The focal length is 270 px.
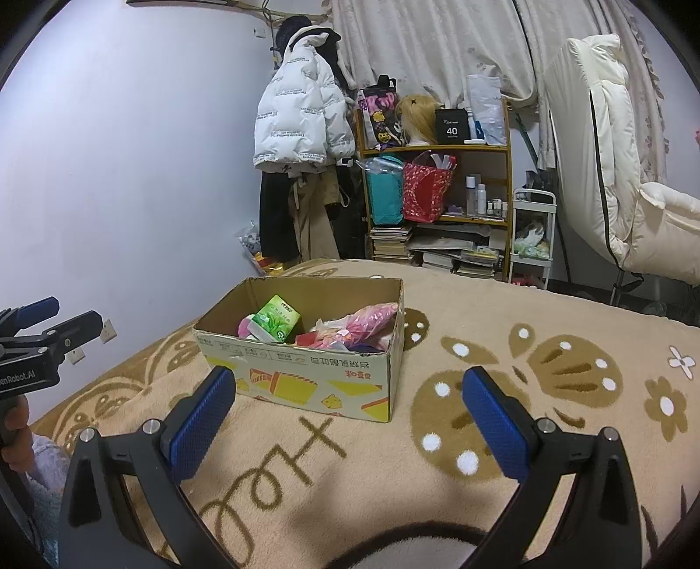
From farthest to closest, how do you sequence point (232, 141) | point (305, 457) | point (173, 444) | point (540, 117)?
point (232, 141)
point (540, 117)
point (305, 457)
point (173, 444)

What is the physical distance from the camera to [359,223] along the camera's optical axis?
54.95 inches

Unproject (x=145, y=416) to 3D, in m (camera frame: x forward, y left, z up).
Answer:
(0.279, 0.298, -0.184)

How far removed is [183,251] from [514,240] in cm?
151.0

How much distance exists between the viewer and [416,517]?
17.2 cm

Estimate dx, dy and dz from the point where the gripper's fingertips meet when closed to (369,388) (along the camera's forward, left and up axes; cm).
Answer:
(12.6, -1.9, -6.1)

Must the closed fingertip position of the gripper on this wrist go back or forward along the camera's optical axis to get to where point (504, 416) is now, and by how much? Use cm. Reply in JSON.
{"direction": "back", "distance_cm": 6.0}

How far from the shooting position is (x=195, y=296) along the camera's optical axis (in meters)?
1.223

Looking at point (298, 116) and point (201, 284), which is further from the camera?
point (201, 284)

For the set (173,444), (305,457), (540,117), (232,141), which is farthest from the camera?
(232,141)

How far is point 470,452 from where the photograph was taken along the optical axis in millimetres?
222

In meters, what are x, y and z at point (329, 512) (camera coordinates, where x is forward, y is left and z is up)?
(0.189, 0.018, -0.207)

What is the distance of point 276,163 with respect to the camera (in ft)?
3.203

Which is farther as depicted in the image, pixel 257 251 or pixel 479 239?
pixel 257 251

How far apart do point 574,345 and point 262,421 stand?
469 mm

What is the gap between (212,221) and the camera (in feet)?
3.988

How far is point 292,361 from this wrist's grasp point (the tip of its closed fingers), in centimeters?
14.8

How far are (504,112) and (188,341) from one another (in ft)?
4.276

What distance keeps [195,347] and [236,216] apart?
3.414 feet

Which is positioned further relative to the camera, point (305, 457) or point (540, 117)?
point (540, 117)

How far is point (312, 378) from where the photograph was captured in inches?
10.54

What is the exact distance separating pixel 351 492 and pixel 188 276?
4.187ft

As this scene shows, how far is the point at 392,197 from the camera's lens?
114.6 cm

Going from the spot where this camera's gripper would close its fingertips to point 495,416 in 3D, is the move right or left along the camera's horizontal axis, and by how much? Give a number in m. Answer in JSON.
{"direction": "right", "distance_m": 0.049}

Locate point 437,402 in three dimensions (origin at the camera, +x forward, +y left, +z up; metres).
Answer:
(0.290, -0.106, -0.134)

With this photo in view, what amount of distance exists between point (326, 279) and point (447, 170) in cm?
87.7

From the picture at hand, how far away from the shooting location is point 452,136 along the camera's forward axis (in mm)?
950
